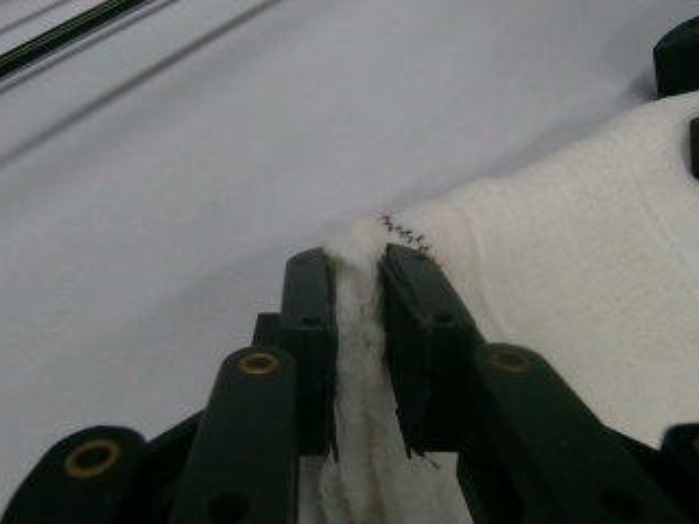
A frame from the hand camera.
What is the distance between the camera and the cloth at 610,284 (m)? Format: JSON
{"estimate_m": 0.117}
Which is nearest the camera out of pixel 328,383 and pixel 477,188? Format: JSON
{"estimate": "pixel 328,383"}
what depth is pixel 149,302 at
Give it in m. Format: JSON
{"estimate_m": 0.110}
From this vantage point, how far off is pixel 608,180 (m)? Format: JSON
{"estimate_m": 0.122}
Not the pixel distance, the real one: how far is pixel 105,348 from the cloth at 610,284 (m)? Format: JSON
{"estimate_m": 0.119}
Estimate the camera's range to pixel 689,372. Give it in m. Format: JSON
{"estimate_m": 0.111}
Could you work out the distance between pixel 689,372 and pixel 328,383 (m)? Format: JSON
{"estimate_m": 0.086}
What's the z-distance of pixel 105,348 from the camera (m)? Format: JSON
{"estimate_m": 0.104}
